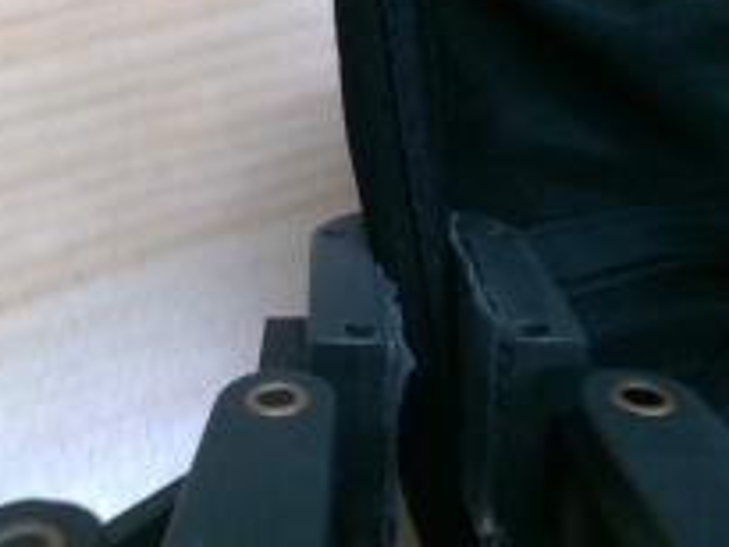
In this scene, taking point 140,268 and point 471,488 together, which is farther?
point 140,268

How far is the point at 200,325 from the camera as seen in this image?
0.14m

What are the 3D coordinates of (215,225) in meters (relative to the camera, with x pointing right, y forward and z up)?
(-0.029, 0.145, 0.009)

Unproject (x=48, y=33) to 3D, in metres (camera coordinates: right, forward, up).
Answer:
(-0.067, 0.158, 0.051)

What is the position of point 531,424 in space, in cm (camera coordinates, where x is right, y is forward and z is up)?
(1.7, 7.9, -1.5)

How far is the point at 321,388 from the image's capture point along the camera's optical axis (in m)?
0.07

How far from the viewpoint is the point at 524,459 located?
0.262 ft

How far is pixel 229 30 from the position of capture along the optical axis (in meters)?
0.17

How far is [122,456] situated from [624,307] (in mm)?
86

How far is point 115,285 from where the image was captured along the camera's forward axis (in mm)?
137

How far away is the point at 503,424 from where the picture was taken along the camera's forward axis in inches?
3.12

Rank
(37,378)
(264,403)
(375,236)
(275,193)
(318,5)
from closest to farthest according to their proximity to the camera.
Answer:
(264,403)
(375,236)
(37,378)
(275,193)
(318,5)

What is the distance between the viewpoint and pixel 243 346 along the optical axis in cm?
13.6

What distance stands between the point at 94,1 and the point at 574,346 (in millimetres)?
137

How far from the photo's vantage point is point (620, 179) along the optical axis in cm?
13.4

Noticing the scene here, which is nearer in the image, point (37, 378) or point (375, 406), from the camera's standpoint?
point (375, 406)

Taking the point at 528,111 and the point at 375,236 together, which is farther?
the point at 528,111

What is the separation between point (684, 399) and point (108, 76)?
12.9 centimetres

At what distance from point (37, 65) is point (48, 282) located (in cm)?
5.0

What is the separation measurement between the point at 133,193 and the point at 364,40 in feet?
0.24

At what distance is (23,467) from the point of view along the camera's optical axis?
121 mm

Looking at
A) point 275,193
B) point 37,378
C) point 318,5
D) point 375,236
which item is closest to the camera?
point 375,236

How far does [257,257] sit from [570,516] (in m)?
0.08
